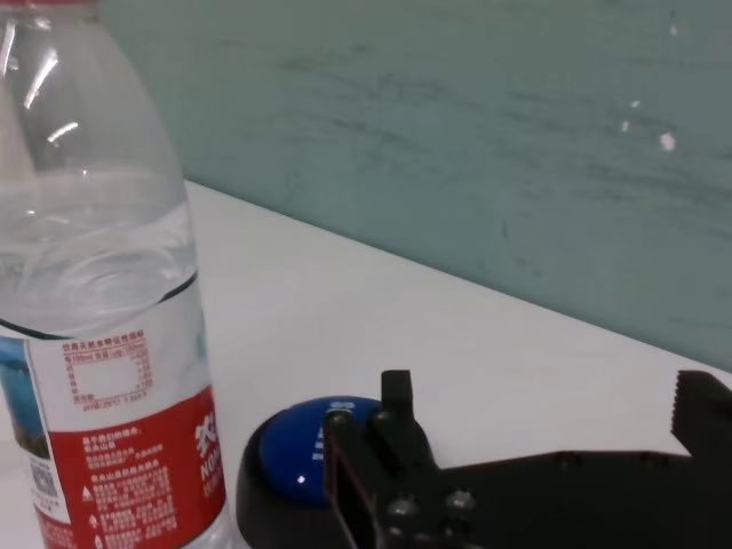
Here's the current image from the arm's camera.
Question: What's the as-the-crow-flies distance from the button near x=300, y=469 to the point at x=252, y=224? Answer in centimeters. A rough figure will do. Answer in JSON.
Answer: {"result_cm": 42}

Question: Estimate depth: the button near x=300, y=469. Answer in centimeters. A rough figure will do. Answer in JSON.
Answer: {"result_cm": 27}

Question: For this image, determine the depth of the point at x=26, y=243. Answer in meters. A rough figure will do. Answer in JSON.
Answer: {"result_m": 0.19}

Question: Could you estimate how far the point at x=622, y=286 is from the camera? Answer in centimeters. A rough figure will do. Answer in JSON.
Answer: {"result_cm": 44}

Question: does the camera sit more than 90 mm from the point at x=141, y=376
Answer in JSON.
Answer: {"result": true}

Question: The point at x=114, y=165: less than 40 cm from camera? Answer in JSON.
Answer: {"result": true}

